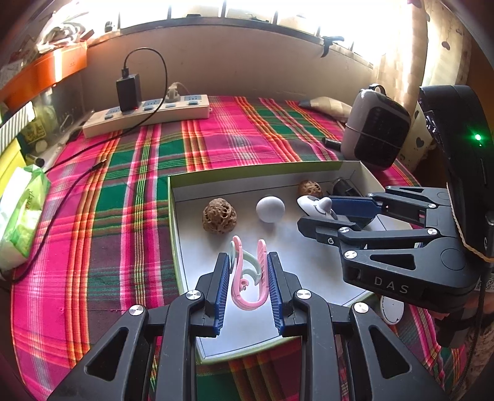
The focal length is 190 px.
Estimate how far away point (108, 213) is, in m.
0.16
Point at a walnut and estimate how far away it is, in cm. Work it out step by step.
Position in the image: (219, 216)
Opposite edges: (219, 197), (219, 233)
Apparent size = 233 - 197 = 36 px
Physical size: about 2.9 cm
Distance = focal length * physical size / apparent size = 190 * 2.9 / 36 = 15.3 cm
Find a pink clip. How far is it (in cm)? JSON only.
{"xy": [238, 286], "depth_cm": 10.5}
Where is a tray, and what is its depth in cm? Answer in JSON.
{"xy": [265, 174], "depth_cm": 19.0}
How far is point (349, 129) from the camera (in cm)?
24.8
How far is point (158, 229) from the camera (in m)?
0.16
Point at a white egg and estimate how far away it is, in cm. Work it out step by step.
Position in the image: (270, 209)
Opposite edges: (256, 209), (285, 209)
Apparent size = 285 - 256 = 29 px
Physical size: about 2.6 cm
Distance = focal length * physical size / apparent size = 190 * 2.6 / 29 = 17.0 cm
